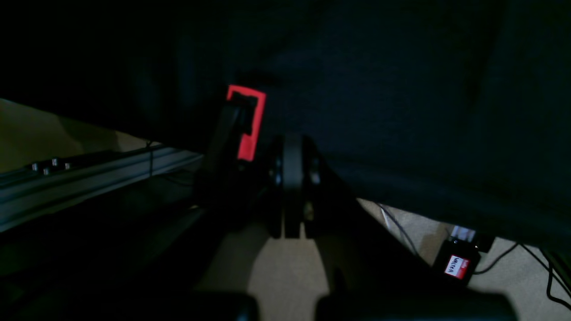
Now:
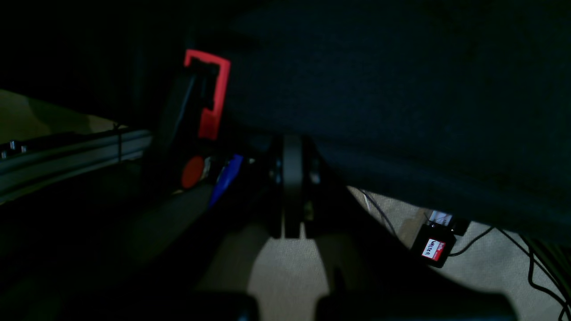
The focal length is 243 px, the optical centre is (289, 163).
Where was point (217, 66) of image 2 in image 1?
[256, 98]
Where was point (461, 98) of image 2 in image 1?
[470, 125]
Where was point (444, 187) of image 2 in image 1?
[458, 203]
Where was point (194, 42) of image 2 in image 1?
[234, 78]
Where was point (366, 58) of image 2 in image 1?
[384, 91]
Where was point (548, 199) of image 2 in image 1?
[556, 215]
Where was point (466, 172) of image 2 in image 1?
[477, 190]
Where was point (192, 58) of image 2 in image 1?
[233, 92]
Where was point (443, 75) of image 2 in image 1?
[452, 105]
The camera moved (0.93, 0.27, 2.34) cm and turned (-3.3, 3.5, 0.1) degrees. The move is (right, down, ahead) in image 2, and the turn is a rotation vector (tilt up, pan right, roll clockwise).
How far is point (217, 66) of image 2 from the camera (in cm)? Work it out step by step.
In image 1: (256, 98)
Lens distortion: small
With the camera's turn undone = (256, 98) rotated by (3.3, -3.5, -0.1) degrees = (240, 82)
Disparity in x = 240 - 217 = 23 px
Pixels from centre = 240 - 289 = -49 px
Depth = (focal length · move right - pixels from centre · move ahead) / disparity = (243 · 0.93 - (-49) · 2.34) / 23 = (225.99 - (-114.66)) / 23 = 340.65 / 23 = 14.8 cm
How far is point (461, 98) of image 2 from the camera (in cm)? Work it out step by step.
In image 1: (470, 125)
Lens distortion: small
With the camera's turn undone = (470, 125) rotated by (3.3, -3.5, -0.1) degrees = (450, 112)
Disparity in y = 112 - 98 = 14 px
Pixels from centre = 112 - 163 = -51 px
Depth = (focal length · move down - pixels from centre · move ahead) / disparity = (243 · 0.27 - (-51) · 2.34) / 14 = (65.61 - (-119.34)) / 14 = 184.95 / 14 = 13.2 cm
